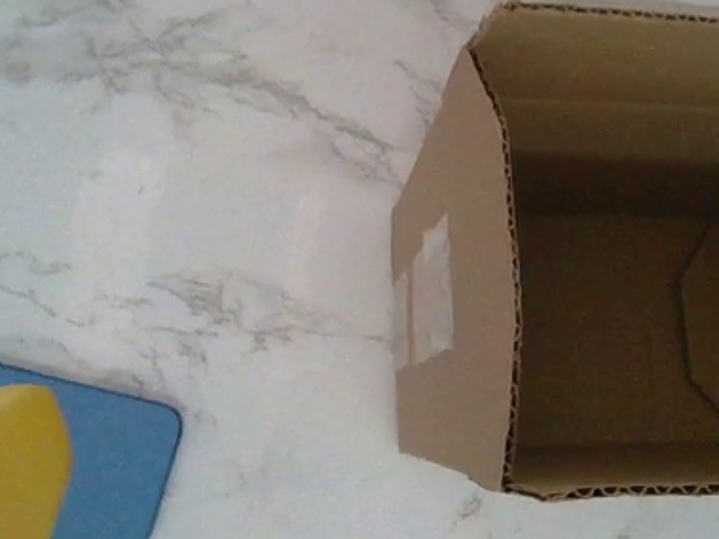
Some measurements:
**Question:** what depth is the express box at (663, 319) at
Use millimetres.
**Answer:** It's 417 millimeters away.

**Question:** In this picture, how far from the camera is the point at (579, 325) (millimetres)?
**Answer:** 413 millimeters.

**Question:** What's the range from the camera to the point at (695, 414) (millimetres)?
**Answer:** Looks like 409 millimeters.

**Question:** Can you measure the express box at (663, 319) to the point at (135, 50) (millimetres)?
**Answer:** Just about 338 millimeters.

